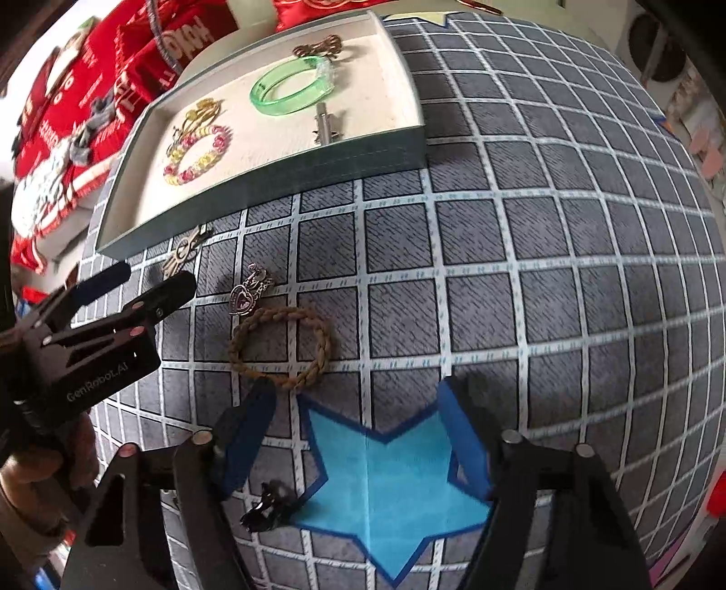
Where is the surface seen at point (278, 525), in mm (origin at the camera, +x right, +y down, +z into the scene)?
(-48, 133, 132)

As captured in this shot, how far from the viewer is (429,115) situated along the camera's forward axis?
14.9cm

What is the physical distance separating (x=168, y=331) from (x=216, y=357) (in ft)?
0.179

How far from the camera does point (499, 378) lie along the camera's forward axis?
0.119m

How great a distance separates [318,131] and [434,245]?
0.107m

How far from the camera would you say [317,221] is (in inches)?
6.07

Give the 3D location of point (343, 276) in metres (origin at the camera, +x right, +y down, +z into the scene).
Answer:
(-0.007, -0.018, 0.145)

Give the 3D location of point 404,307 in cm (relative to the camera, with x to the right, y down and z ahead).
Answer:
(2.4, -0.2, 13.6)

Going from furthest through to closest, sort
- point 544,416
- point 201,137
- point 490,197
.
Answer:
1. point 201,137
2. point 490,197
3. point 544,416

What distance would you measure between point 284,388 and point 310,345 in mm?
27

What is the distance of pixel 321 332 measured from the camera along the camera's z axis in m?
0.139

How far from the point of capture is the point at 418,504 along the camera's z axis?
11.7 centimetres

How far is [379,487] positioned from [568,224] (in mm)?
178

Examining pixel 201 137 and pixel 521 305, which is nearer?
pixel 521 305

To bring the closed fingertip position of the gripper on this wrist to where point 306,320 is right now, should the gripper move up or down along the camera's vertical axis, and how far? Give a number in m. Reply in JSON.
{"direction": "up", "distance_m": 0.032}

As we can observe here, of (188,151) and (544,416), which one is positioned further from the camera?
(188,151)

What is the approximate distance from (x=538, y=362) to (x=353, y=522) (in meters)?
0.130

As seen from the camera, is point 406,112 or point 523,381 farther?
point 406,112

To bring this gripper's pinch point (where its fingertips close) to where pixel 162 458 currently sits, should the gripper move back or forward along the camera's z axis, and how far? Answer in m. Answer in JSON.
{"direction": "back", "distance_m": 0.066}

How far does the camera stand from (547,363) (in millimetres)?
113

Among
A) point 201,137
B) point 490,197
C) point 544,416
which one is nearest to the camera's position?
point 544,416

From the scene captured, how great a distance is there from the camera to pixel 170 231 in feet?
0.576

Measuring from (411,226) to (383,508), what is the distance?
151 mm

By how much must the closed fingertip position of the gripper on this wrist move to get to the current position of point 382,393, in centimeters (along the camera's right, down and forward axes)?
(1.2, 0.3, 0.2)

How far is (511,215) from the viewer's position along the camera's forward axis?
12.9 centimetres

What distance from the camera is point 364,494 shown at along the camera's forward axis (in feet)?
0.409

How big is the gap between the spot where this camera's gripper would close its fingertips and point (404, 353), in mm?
27
